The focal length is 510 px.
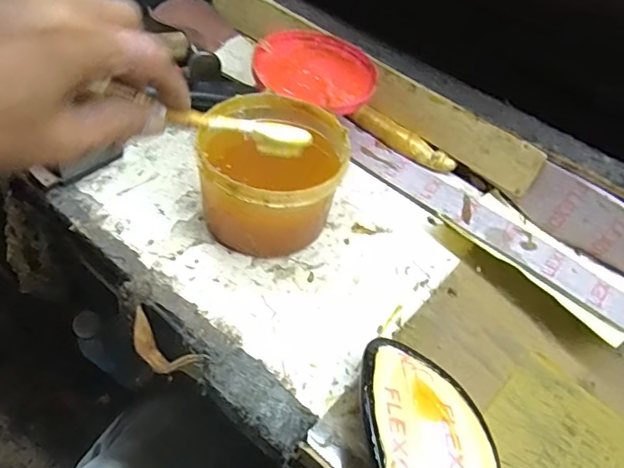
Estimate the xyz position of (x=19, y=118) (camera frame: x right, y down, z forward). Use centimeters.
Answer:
(-12.3, -4.8, 21.0)

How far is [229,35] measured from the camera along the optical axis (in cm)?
60.6

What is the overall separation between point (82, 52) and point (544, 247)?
40.7cm

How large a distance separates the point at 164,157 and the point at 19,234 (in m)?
0.187

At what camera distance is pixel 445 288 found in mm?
434

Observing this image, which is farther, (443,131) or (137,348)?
(443,131)

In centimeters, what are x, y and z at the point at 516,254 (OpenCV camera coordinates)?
(17.9, 1.8, 46.3)

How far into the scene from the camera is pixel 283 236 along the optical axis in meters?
0.430

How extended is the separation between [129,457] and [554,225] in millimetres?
493

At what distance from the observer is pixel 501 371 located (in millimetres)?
392

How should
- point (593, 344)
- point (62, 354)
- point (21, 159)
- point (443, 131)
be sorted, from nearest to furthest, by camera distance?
1. point (21, 159)
2. point (593, 344)
3. point (443, 131)
4. point (62, 354)

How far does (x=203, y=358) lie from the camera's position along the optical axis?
375 millimetres

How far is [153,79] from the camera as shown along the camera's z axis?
0.853 ft

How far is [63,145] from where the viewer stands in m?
0.236

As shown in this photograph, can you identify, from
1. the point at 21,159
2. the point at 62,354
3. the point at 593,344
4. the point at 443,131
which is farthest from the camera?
the point at 62,354

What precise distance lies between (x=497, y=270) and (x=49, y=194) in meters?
0.397

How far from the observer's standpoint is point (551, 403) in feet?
1.245

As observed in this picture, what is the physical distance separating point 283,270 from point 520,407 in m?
0.202

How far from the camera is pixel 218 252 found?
1.426 ft

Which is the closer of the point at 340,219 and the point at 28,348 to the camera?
the point at 340,219

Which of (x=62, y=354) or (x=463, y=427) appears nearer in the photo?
(x=463, y=427)

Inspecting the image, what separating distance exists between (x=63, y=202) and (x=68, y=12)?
262 mm

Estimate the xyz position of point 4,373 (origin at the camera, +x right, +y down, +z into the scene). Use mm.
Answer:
(-664, 301, 1076)
